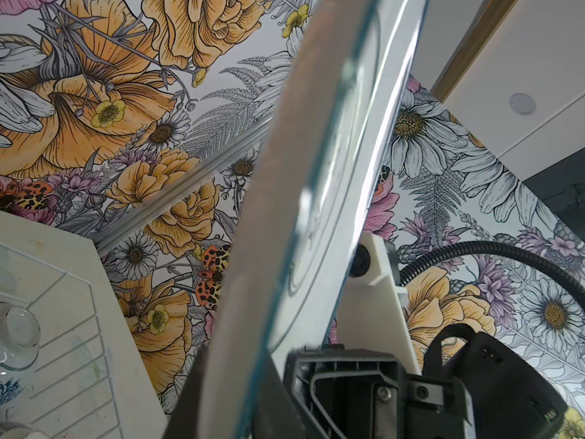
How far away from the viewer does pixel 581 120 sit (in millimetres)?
1880

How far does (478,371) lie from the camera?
0.251 metres

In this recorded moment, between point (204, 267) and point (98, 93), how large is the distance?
47.2cm

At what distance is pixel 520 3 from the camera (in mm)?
1687

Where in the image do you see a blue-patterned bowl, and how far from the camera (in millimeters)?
(6,330), 296 millimeters

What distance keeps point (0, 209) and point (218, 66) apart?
18.97 inches

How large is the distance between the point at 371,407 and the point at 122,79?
1.700ft

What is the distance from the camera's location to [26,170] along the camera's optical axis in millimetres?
472

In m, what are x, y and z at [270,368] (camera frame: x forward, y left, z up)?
(0.079, 0.006, -0.032)

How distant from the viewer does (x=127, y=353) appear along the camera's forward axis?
2.094ft

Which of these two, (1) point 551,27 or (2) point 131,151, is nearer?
(2) point 131,151

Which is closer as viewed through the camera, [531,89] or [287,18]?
[287,18]

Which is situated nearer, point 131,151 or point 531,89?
point 131,151

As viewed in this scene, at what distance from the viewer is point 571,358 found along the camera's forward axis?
77.9 centimetres

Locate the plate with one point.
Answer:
[331, 157]

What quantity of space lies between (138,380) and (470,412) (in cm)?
62.6

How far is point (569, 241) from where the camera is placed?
2.717 ft

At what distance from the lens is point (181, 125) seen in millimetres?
658

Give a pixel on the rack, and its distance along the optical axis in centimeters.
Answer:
(84, 355), 51.1 centimeters

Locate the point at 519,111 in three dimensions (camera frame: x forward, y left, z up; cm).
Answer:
(207.3, -127.7, 59.8)
